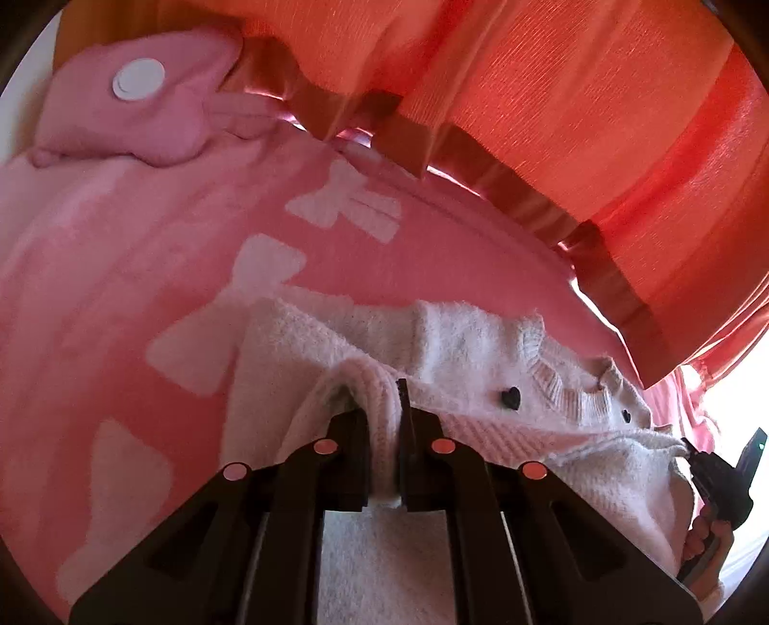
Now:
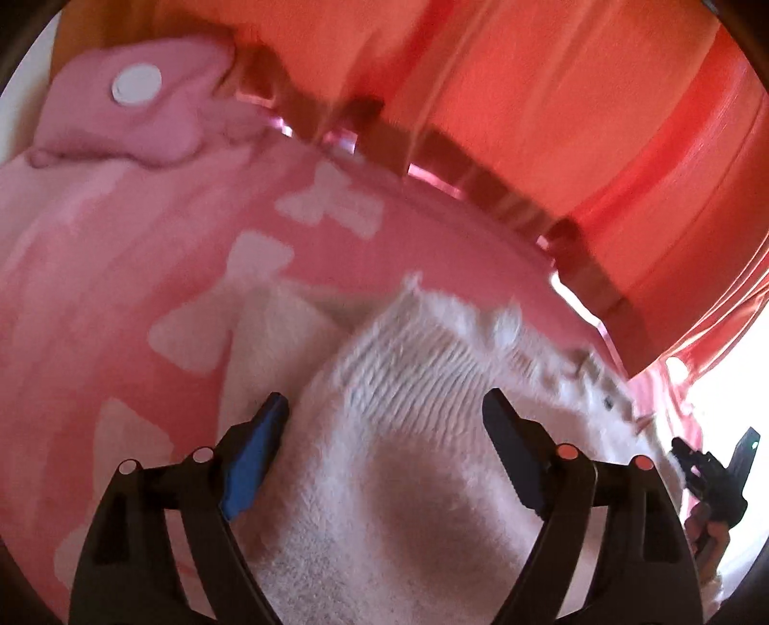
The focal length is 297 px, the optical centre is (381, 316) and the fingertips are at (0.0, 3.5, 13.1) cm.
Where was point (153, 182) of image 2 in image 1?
[155, 182]
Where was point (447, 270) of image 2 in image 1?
[468, 278]
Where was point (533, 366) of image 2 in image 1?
[556, 380]
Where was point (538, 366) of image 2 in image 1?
[560, 380]
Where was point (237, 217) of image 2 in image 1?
[245, 220]
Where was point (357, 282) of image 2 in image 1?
[373, 292]
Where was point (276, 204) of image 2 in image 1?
[287, 205]
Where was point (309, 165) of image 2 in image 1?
[322, 163]
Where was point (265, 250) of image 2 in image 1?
[274, 257]
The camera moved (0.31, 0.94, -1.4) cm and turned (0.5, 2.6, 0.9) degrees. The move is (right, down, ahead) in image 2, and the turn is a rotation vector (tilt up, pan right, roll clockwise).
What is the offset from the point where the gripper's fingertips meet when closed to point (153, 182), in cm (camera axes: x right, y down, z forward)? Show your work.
Same point in image 1: (155, 182)
Lens distortion: too large to triangulate
Depth ≈ 16.3 cm
Right of the camera ≈ -18.0 cm
Down from the camera ≈ -10.5 cm
From the fingertips = (right, down, depth) - fingertips = (-18.0, -10.5, 16.3) - (0.0, 3.5, 13.1) = (-18.0, -14.0, 3.2) cm
Would the fingertips close on that exact spot? no
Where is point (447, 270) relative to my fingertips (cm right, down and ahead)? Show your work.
Same point in image 1: (468, 278)
Lens distortion: too large to triangulate
Depth ≈ 26.0 cm
Right of the camera = (x - centre x) * depth / focal length = (447 - 381) * 26.0 / 297 = 5.8 cm
Down from the camera = (y - centre y) * depth / focal length = (270 - 316) * 26.0 / 297 = -4.0 cm
From the fingertips = (right, down, depth) - fingertips = (5.8, -4.0, 26.0) - (0.0, 3.5, 13.1) = (5.8, -7.5, 12.9) cm
Would the fingertips close on that exact spot? no
